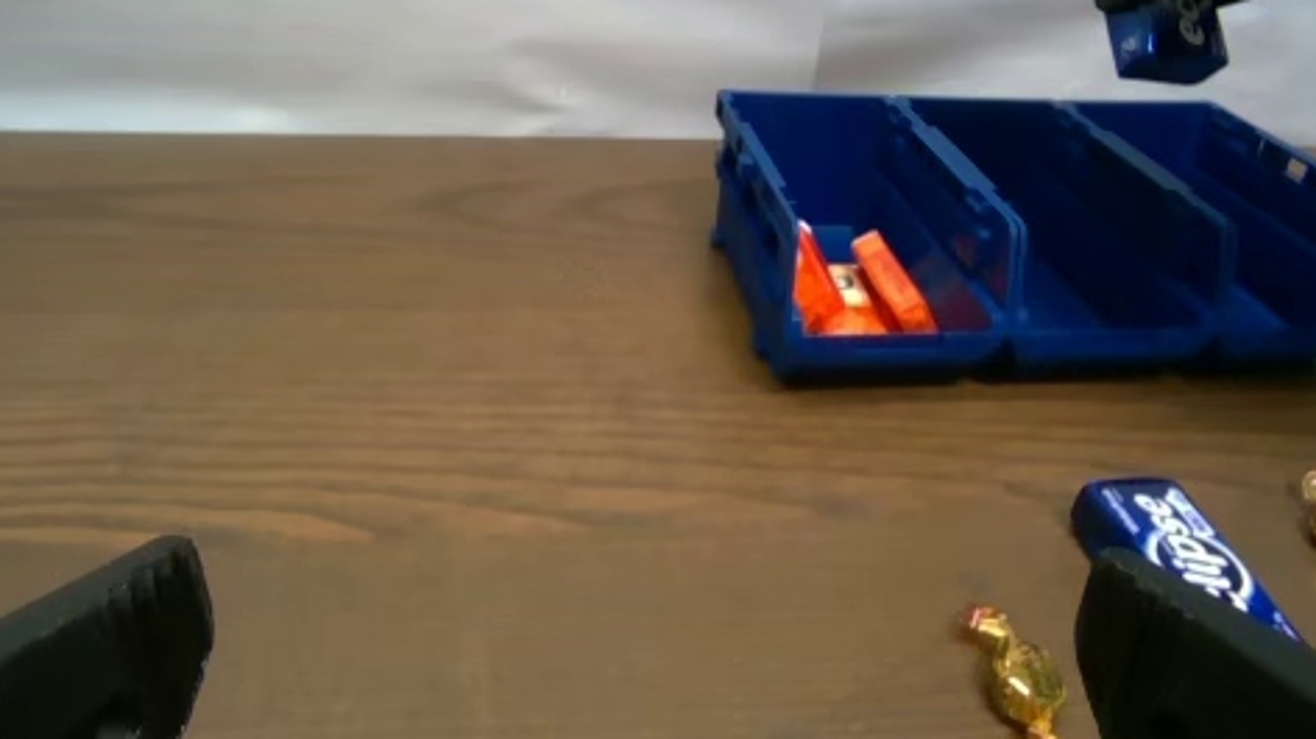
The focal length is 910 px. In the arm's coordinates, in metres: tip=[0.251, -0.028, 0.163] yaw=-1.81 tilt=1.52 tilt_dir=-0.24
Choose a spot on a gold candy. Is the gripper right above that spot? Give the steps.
Gold candy: at (1024, 684)
Where the gripper would land: below the image
Offset right in the image ≈ 0.125 m
Offset up in the image ≈ 0.115 m
Image right, in the arm's axes = (cos(yaw), sin(yaw)) = (cos(-1.81), sin(-1.81)) = (-0.237, -0.972)
Image up, in the arm's axes = (-sin(yaw), cos(yaw)) = (0.972, -0.237)
Move = offset right · image right + offset up · image up = 0.125 · (-0.237, -0.972) + 0.115 · (0.972, -0.237) = (0.082, -0.149) m
Goal = tip + move = (0.251, -0.028) + (0.082, -0.149) = (0.333, -0.177) m
Distance to move = √(0.082² + (-0.149)²) = 0.170 m
Lined up (within 0.02 m)? 0.170 ≥ 0.02, so no
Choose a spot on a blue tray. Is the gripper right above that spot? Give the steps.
Blue tray: at (1130, 235)
Where the gripper would land: below the image
Offset right in the image ≈ 0.236 m
Offset up in the image ≈ 0.342 m
Image right, in the arm's axes = (cos(yaw), sin(yaw)) = (cos(-1.81), sin(-1.81)) = (-0.237, -0.972)
Image up, in the arm's axes = (-sin(yaw), cos(yaw)) = (0.972, -0.237)
Move = offset right · image right + offset up · image up = 0.236 · (-0.237, -0.972) + 0.342 · (0.972, -0.237) = (0.276, -0.310) m
Goal = tip + move = (0.251, -0.028) + (0.276, -0.310) = (0.527, -0.338) m
Distance to move = √(0.276² + (-0.310)²) = 0.415 m
Lined up (within 0.02 m)? 0.415 ≥ 0.02, so no
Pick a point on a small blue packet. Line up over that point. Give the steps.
Small blue packet: at (1136, 514)
Where the gripper would land: below the image
Offset right in the image ≈ 0.179 m
Offset up in the image ≈ 0.177 m
Image right, in the arm's axes = (cos(yaw), sin(yaw)) = (cos(-1.81), sin(-1.81)) = (-0.237, -0.972)
Image up, in the arm's axes = (-sin(yaw), cos(yaw)) = (0.972, -0.237)
Move = offset right · image right + offset up · image up = 0.179 · (-0.237, -0.972) + 0.177 · (0.972, -0.237) = (0.130, -0.216) m
Goal = tip + move = (0.251, -0.028) + (0.130, -0.216) = (0.381, -0.244) m
Distance to move = √(0.130² + (-0.216)²) = 0.252 m
Lined up before moving (within 0.02 m)? 0.252 ≥ 0.02, so no
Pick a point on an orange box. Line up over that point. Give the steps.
Orange box: at (888, 280)
Where the gripper would land: below the image
Offset right in the image ≈ 0.113 m
Offset up in the image ≈ 0.308 m
Image right, in the arm's axes = (cos(yaw), sin(yaw)) = (cos(-1.81), sin(-1.81)) = (-0.237, -0.972)
Image up, in the arm's axes = (-sin(yaw), cos(yaw)) = (0.972, -0.237)
Move = offset right · image right + offset up · image up = 0.113 · (-0.237, -0.972) + 0.308 · (0.972, -0.237) = (0.273, -0.183) m
Goal = tip + move = (0.251, -0.028) + (0.273, -0.183) = (0.524, -0.211) m
Distance to move = √(0.273² + (-0.183)²) = 0.329 m
Lined up before moving (within 0.02 m)? 0.329 ≥ 0.02, so no
